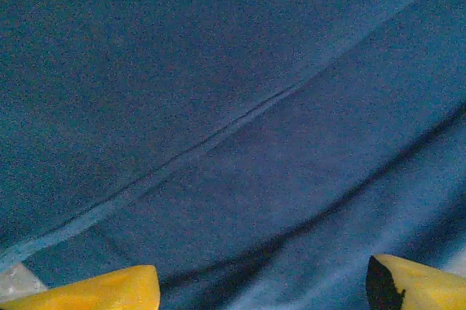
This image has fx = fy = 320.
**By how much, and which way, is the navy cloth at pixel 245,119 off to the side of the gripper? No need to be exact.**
The side offset from the fingertips to the navy cloth at pixel 245,119 works out to 7 millimeters to the left.

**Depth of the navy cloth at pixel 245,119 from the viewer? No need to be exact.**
The distance between the lens and the navy cloth at pixel 245,119 is 130 millimeters.

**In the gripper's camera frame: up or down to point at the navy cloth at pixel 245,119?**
To point straight at the navy cloth at pixel 245,119, the robot's hand shifts in its camera picture up.

